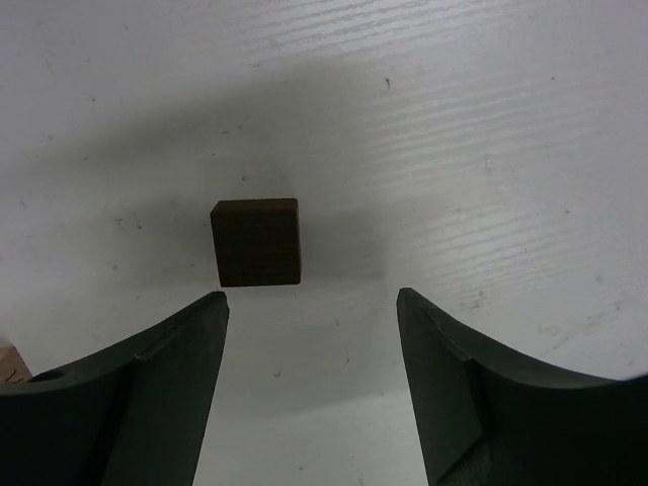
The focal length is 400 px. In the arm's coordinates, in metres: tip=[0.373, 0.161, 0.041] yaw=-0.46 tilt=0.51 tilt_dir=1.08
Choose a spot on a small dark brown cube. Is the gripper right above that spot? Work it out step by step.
Small dark brown cube: at (256, 243)
Going straight down, the gripper lands at: (312, 280)
Gap right in the picture ≈ -0.019 m
Gap up in the picture ≈ 0.022 m
Picture right, in the arm's axes = (cos(yaw), sin(yaw)) = (cos(-0.46), sin(-0.46)) = (0.896, -0.444)
Picture up, in the arm's axes = (-sin(yaw), cos(yaw)) = (0.444, 0.896)
Move = gap right × picture right + gap up × picture up = -0.019 × (0.896, -0.444) + 0.022 × (0.444, 0.896) = (-0.007, 0.028) m
Target = tip + move = (0.373, 0.161) + (-0.007, 0.028) = (0.366, 0.189) m
Length of the move = √((-0.007)² + 0.028²) = 0.029 m
Lined up (within 0.02 m)? 0.029 ≥ 0.02, so no
